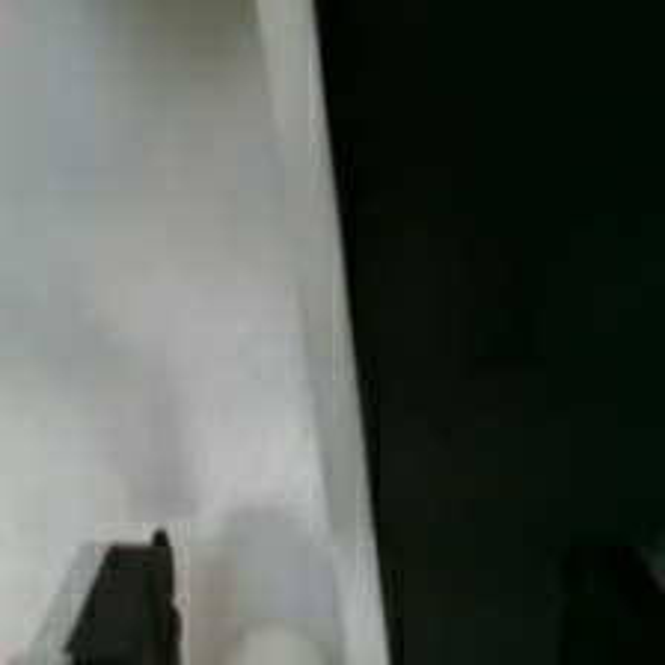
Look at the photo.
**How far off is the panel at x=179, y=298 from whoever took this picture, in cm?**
Around 9.0cm.

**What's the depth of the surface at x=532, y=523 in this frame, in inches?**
Around 4.5in.

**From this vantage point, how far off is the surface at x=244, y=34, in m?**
Around 0.083m.

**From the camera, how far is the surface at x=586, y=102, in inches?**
Around 3.7in.

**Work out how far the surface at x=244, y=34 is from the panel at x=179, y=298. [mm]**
Around 30mm.

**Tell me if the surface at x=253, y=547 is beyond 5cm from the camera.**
Yes.

